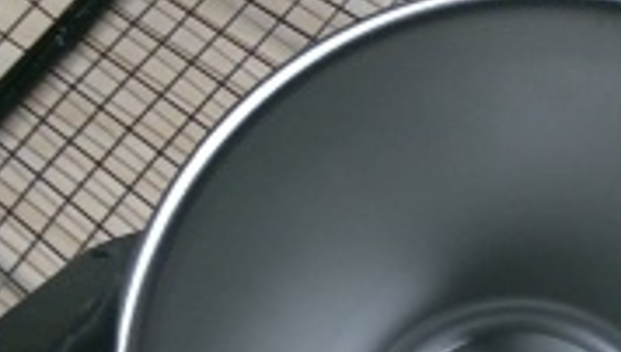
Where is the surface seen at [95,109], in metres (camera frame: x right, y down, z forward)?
(-0.062, -0.020, 0.246)

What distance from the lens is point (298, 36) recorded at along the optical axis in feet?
0.772

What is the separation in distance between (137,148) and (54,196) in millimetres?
28

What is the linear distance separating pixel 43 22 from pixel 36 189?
0.056 m

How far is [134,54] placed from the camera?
250 mm

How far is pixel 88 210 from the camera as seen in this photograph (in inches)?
9.28

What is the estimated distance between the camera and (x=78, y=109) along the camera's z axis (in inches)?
9.79

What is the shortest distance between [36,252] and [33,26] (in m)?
0.075

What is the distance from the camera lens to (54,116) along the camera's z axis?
250 mm

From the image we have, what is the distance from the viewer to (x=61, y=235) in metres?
0.235

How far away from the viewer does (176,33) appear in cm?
24.9

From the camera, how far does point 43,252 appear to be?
235 mm

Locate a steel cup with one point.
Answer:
[566, 315]

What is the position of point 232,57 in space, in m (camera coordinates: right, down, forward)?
(-0.022, -0.036, 0.240)
